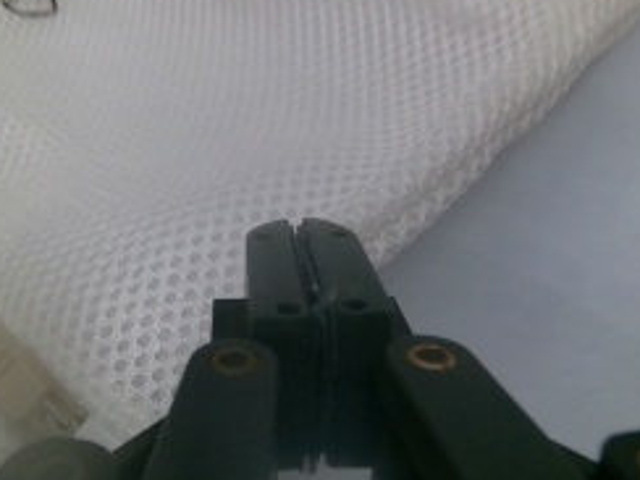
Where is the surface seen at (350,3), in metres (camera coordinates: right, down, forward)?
(0.010, -0.078, 0.190)

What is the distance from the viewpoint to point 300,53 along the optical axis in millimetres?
183

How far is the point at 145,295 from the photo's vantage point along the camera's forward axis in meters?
0.111

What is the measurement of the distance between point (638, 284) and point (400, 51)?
0.092 meters

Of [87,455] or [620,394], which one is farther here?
[620,394]

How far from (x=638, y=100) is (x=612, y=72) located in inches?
0.50

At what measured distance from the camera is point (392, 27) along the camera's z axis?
18.4cm

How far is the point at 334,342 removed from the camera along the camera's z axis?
0.080 m

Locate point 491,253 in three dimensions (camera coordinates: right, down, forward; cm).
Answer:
(4.2, 0.3, 15.0)

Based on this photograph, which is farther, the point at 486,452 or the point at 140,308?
the point at 140,308

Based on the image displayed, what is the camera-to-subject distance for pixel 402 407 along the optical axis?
6.8 centimetres

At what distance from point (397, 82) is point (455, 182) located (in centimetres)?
4.3

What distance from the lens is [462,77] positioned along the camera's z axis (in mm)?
169

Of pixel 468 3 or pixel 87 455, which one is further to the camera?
pixel 468 3

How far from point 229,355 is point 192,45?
14.5 centimetres

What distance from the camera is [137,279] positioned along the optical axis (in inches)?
4.46

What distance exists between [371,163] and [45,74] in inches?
4.73

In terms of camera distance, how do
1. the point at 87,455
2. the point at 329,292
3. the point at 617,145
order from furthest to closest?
the point at 617,145 → the point at 329,292 → the point at 87,455

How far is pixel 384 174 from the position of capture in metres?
0.137

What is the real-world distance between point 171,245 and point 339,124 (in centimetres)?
6.6

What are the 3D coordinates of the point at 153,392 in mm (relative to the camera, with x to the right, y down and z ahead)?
(-29, 27, 97)

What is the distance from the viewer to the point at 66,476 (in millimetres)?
52

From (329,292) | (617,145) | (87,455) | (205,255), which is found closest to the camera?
(87,455)
